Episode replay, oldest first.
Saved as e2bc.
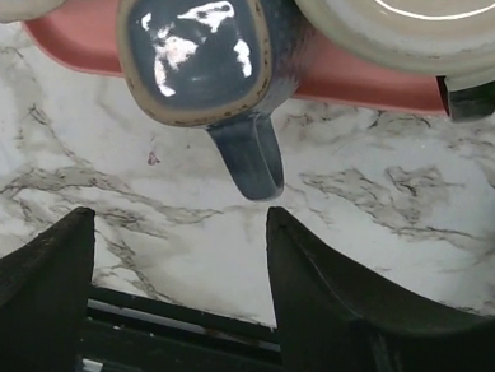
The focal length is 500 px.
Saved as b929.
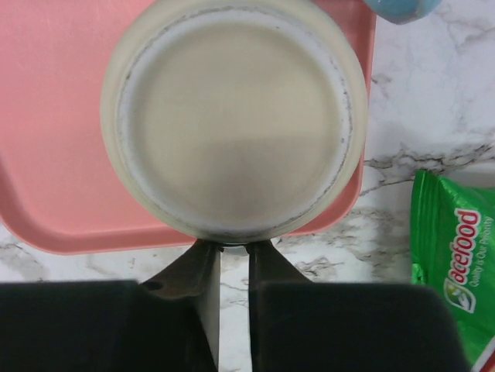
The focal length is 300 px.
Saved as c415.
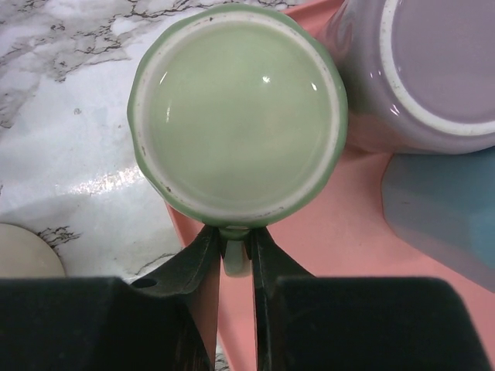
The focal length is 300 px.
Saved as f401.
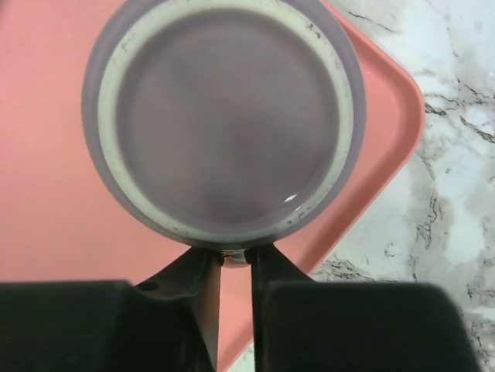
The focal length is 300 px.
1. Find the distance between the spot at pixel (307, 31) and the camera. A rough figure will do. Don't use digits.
Eight centimetres.
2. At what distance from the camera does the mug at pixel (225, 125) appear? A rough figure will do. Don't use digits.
Nine centimetres.
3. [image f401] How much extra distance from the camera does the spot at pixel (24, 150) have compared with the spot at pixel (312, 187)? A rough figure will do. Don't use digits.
Seven centimetres.
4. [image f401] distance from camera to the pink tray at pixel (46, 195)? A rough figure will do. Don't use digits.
Eighteen centimetres.
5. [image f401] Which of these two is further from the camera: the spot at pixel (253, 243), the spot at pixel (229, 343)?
The spot at pixel (229, 343).
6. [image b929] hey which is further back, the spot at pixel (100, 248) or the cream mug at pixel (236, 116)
The spot at pixel (100, 248).
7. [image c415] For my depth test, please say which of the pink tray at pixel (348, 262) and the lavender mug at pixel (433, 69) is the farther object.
The pink tray.
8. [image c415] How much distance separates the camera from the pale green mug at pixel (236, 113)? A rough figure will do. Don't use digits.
Ten centimetres.
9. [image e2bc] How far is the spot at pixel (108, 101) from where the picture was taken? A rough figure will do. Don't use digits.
Twenty-six centimetres.
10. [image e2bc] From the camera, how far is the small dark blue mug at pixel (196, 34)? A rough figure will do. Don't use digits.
Thirteen centimetres.
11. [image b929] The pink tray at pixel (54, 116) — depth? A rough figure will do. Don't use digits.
Seventeen centimetres.
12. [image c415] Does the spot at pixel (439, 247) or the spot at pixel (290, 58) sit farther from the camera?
The spot at pixel (439, 247).
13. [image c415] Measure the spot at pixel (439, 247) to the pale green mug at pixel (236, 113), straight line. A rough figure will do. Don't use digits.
Twelve centimetres.
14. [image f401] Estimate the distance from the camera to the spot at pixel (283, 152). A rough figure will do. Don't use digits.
Nine centimetres.
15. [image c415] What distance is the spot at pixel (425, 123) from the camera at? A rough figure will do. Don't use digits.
Eleven centimetres.
